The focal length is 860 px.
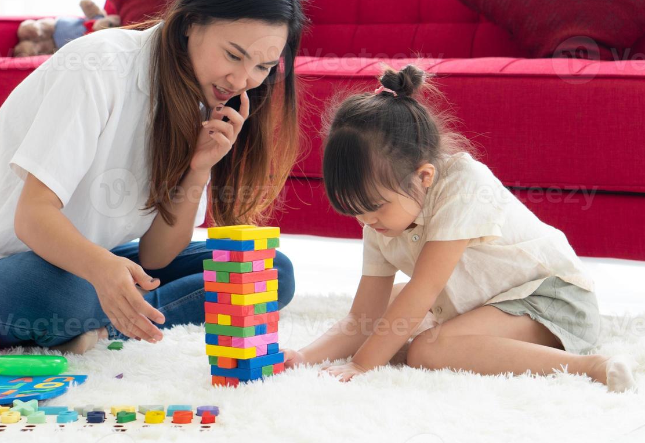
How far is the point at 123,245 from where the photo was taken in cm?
156

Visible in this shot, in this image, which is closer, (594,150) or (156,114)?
(156,114)

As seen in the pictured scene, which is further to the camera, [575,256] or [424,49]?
[424,49]

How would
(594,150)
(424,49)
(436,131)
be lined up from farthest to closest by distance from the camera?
(424,49)
(594,150)
(436,131)

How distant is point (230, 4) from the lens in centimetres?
119

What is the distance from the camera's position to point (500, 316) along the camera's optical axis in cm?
124

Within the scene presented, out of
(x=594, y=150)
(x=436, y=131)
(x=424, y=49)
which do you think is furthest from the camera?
(x=424, y=49)

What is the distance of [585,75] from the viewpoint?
5.47ft

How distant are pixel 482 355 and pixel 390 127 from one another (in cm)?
33

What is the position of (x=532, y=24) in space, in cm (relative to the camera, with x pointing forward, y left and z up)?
(216, -52, 49)

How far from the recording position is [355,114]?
1.17 metres

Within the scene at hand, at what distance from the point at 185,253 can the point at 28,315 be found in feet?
1.23

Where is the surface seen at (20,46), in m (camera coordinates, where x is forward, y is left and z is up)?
(2.45, 0.87, 0.50)

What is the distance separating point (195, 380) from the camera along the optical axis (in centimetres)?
112

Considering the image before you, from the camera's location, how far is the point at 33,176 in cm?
115

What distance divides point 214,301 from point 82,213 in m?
0.33

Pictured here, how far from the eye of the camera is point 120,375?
114 centimetres

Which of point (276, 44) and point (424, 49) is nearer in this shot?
point (276, 44)

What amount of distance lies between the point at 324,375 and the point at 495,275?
319mm

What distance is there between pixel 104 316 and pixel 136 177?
229 mm

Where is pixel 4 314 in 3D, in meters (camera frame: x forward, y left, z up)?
(1.25, 0.47, -0.14)

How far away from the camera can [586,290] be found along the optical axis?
129 cm

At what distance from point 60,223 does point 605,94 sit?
1045 mm
